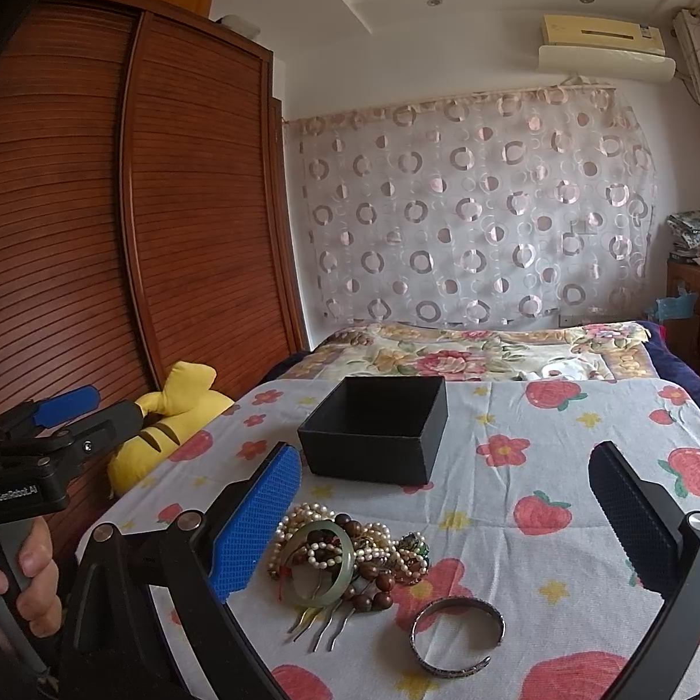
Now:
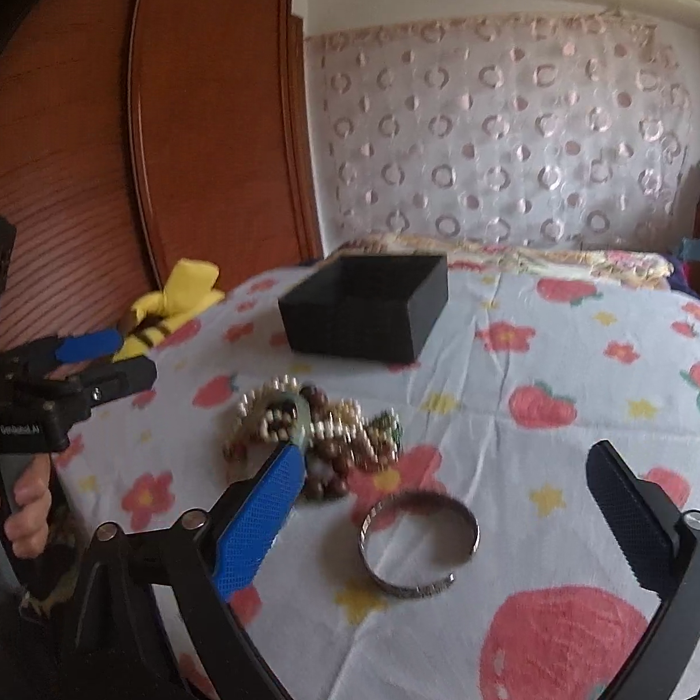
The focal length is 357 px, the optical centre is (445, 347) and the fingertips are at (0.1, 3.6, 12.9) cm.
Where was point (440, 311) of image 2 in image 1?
[442, 430]
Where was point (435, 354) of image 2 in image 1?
[444, 473]
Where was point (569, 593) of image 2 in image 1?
[579, 658]
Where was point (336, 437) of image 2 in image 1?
[374, 559]
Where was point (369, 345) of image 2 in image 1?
[385, 470]
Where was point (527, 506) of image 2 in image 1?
[538, 599]
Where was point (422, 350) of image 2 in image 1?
[432, 470]
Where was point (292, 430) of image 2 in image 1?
[338, 557]
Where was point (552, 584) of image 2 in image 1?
[565, 653]
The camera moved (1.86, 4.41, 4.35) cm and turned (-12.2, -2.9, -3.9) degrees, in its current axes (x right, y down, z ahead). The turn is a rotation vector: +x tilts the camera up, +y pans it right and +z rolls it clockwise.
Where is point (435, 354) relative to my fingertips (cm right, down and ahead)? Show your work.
In image 1: (444, 473)
Lens distortion: too large to triangulate
Depth ~ 30.7 cm
Right of the camera = (x - centre x) * depth / focal length = (435 - 445) * 30.7 / 357 = -0.9 cm
Down from the camera = (y - centre y) * depth / focal length = (354 - 347) * 30.7 / 357 = 0.6 cm
From the fingertips = (right, down, depth) - fingertips = (-0.9, 0.6, 30.7) - (0.1, 3.6, 12.9) = (-1.0, -3.0, 17.8) cm
Would the fingertips close on that exact spot? no
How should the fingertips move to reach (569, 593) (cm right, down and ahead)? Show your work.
In image 1: (579, 658)
Lens distortion: too large to triangulate
Depth ~ 12.9 cm
Right of the camera ~ 5.8 cm
Down from the camera ~ 11.4 cm
From the fingertips = (right, down, depth) - fingertips = (5.8, 11.4, 12.9) - (0.1, 3.6, 12.9) = (5.7, 7.8, 0.0) cm
Would the fingertips close on that exact spot? no
